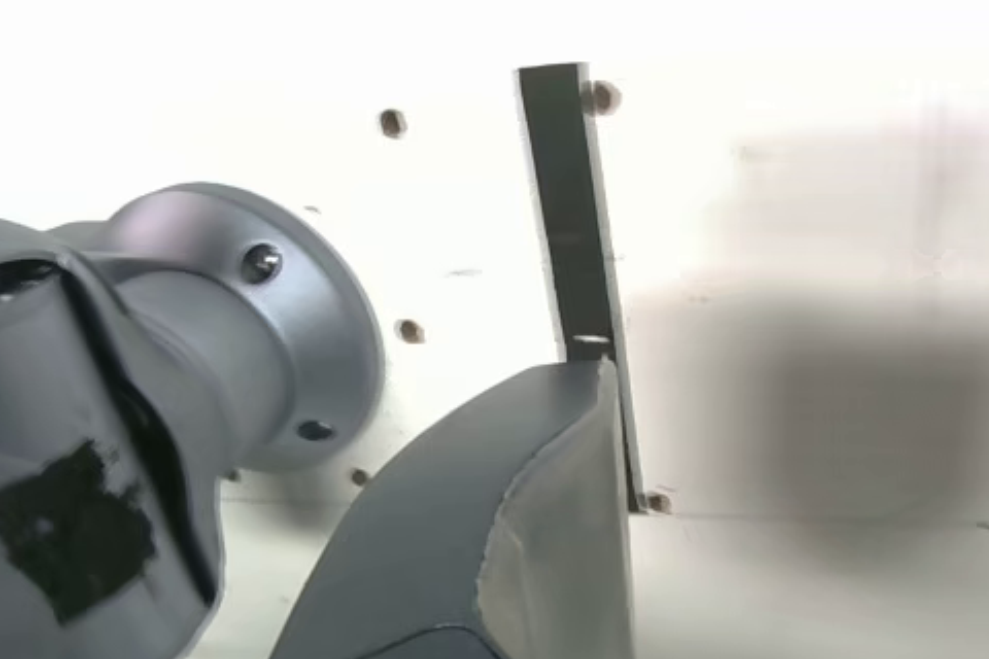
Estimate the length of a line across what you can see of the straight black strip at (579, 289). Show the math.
Real size ≈ 1.9 cm
Opposite edges: (555, 293), (614, 284)
Size in the image = sqrt((614 - 555)^2 + (293 - 284)^2) = 60 px
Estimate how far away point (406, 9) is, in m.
0.219
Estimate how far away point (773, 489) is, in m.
0.274
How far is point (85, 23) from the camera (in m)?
0.239
